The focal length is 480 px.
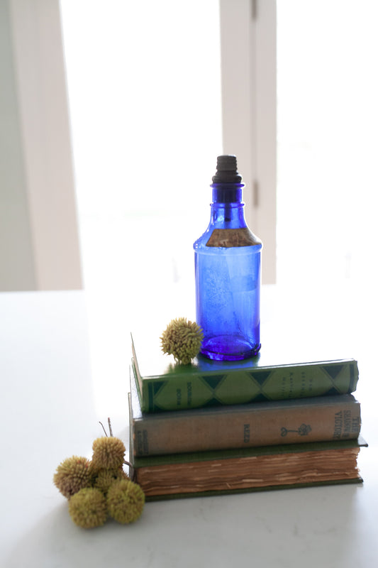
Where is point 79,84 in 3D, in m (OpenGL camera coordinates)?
(-0.57, 1.03, -2.50)

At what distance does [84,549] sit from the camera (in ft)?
1.47

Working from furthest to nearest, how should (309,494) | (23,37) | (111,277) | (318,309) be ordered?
(111,277)
(23,37)
(318,309)
(309,494)

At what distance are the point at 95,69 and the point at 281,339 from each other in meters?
2.29

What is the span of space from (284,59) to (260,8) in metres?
0.26

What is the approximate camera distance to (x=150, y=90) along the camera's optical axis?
253 centimetres

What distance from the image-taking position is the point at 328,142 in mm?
2590

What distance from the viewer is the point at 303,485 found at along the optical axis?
532 mm

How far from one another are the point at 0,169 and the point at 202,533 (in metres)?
2.39

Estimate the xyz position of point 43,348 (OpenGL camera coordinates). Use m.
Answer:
(-0.31, -0.14, -1.03)

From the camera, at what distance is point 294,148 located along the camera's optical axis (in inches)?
100

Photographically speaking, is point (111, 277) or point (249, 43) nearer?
point (249, 43)

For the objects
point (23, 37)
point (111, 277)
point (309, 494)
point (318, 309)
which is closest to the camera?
point (309, 494)

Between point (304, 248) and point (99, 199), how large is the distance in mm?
1197

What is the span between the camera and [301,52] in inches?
95.3

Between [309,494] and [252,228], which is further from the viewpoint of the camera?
[252,228]

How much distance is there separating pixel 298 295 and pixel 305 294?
0.02 meters

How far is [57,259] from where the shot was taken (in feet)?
8.70

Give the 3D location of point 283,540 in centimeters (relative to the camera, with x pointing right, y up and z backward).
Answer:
(9, -24, -45)

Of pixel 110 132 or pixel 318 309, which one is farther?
pixel 110 132

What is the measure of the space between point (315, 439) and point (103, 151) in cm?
233

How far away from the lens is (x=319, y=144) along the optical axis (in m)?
2.59

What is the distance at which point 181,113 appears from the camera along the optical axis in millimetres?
2564
